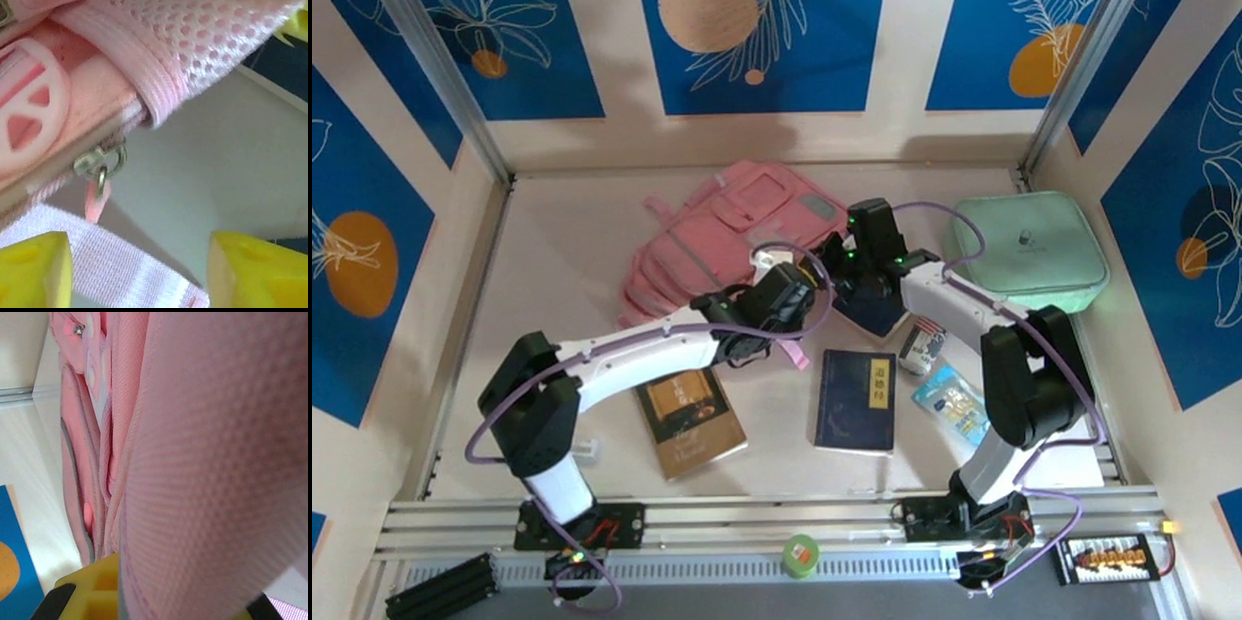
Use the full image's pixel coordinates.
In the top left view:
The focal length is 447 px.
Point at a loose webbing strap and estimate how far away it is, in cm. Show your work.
Pixel: (109, 276)
Opposite edges: (85, 297), (114, 234)
Size in the image = sqrt((114 - 85)**2 + (297 - 234)**2) = 69 px
Real size ~ 3.1 cm
Depth = focal length * real size / size in the image = 447 * 3.1 / 69 = 20.1 cm
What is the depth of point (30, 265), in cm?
7.6
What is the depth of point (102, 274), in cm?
21.2
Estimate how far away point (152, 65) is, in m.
0.105
